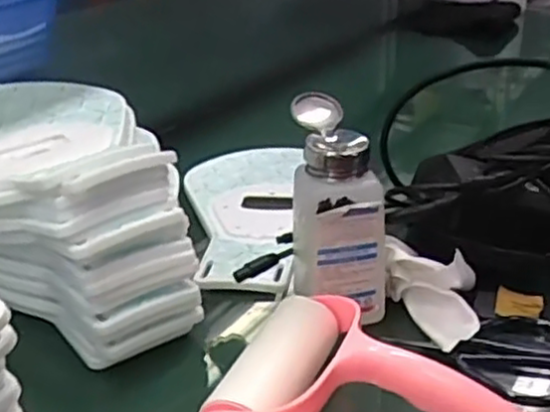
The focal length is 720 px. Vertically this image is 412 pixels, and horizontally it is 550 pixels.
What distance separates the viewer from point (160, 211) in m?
0.430

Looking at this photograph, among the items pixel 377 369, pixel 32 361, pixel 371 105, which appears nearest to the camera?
pixel 377 369

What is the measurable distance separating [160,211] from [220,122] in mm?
1276

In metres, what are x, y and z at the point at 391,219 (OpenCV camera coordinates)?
(0.080, 0.010, 0.489)

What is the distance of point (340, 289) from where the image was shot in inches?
18.09

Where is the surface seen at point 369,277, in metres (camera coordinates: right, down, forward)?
(0.061, 0.046, 0.460)

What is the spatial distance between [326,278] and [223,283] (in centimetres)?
9.7

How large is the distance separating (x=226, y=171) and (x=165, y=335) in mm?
260

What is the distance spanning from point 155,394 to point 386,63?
89.6 cm

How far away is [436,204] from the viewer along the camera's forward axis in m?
0.487

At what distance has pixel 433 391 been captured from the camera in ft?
1.202

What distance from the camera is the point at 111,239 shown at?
41.3 centimetres

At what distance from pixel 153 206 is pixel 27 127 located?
17.3cm

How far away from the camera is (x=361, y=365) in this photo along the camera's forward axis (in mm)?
367

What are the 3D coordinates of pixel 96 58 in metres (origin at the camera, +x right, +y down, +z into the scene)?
(-0.404, -0.338, 1.675)

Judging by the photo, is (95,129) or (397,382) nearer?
(397,382)

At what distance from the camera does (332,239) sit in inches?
17.42

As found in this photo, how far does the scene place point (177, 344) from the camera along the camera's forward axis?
0.482 meters

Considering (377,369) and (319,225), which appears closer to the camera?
(377,369)

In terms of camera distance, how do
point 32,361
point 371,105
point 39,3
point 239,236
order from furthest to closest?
point 371,105 → point 39,3 → point 239,236 → point 32,361

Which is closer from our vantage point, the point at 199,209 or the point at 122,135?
the point at 122,135

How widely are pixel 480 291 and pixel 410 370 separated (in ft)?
0.518

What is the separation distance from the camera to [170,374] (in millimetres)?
482
